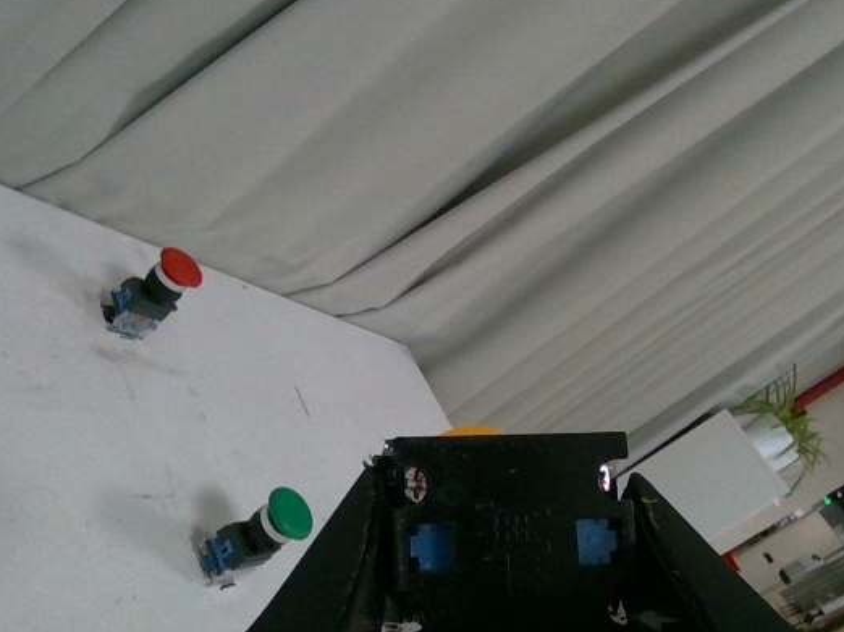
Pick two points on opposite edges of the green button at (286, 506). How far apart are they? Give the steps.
Physical size ≈ 3.8 cm
Edge pixels: (277, 488), (302, 539)
Size in the image = √((302 - 277)² + (539 - 488)²) = 57 px
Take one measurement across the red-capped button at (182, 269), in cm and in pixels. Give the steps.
Physical size ≈ 3.7 cm
Edge pixels: (163, 250), (198, 285)
Size in the image = √((198 - 163)² + (285 - 250)²) = 49 px
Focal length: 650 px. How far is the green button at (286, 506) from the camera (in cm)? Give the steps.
Distance = focal length · physical size / size in the image = 650 · 3.8 / 57 = 43.3 cm
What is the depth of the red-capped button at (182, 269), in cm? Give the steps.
Distance = focal length · physical size / size in the image = 650 · 3.7 / 49 = 49.1 cm
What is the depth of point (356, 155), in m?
0.636
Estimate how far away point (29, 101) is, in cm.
43.5
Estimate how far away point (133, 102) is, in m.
0.472
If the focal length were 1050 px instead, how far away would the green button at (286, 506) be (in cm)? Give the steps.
Distance = focal length · physical size / size in the image = 1050 · 3.8 / 57 = 70.0 cm
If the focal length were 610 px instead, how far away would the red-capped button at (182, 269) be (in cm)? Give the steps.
Distance = focal length · physical size / size in the image = 610 · 3.7 / 49 = 46.1 cm
